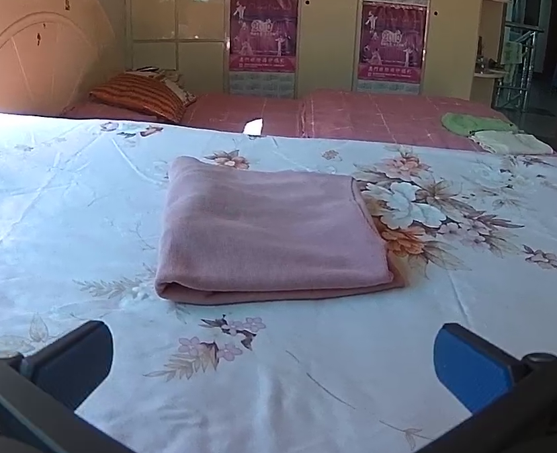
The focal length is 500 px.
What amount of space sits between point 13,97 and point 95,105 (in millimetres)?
505

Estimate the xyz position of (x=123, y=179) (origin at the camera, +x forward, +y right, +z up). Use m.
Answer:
(0.684, -0.218, 0.066)

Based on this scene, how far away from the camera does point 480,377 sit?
0.110 m

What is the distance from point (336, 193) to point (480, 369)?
49.3 cm

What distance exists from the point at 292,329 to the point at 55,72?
5.499ft

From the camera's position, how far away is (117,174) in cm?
69.3

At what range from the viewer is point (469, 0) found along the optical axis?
8.273ft

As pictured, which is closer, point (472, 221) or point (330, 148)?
point (472, 221)

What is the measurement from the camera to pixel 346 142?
2.798 feet

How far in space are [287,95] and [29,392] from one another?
9.337ft

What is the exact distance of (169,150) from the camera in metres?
0.786

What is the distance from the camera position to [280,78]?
2.768 meters

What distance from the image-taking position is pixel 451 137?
1.716 metres

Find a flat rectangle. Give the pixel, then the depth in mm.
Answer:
(273, 233), 511 mm

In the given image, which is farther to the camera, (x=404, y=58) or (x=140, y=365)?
(x=404, y=58)

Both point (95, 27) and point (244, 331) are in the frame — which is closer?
point (244, 331)

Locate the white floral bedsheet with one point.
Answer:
(525, 344)

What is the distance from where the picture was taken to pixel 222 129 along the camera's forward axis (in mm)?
1896

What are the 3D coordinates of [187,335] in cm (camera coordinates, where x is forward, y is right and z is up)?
(40.6, -7.5, -9.1)
